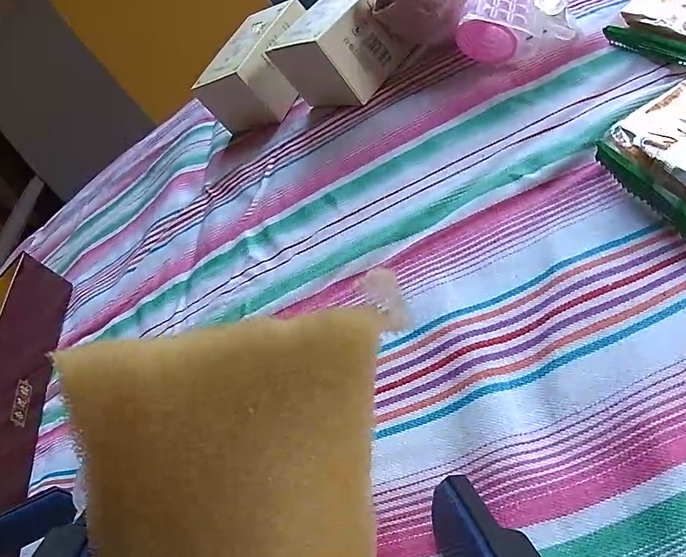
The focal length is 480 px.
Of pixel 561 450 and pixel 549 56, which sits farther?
pixel 549 56

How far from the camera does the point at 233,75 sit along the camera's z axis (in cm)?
28.3

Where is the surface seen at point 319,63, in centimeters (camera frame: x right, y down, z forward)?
(-1.0, -12.0, 24.9)

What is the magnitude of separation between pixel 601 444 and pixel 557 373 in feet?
0.08

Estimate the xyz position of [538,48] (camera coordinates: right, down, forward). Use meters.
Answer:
(0.098, -0.116, 0.206)

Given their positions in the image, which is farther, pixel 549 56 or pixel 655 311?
pixel 549 56

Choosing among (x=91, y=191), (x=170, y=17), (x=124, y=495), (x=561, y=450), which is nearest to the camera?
(x=124, y=495)

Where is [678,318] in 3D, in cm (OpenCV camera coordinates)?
(9.3, 0.7, 10.9)

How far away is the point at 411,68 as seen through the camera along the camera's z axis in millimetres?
264

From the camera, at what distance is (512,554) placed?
0.256 feet

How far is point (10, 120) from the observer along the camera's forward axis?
3.187ft

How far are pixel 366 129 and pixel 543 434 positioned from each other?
18.5 cm

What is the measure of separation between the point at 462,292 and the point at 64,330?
301mm

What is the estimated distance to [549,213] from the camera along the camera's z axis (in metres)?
0.16

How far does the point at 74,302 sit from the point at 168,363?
1.015 feet

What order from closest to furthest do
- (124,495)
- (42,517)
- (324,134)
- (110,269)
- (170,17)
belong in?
(124,495), (42,517), (324,134), (110,269), (170,17)

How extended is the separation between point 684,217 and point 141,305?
0.892 ft

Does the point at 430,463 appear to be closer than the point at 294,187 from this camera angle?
Yes

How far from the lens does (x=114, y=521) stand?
0.08m

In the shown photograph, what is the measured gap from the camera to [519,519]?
0.10 meters

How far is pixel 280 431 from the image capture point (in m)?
0.08

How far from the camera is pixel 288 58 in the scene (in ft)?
0.85

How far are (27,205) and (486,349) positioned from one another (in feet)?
4.01
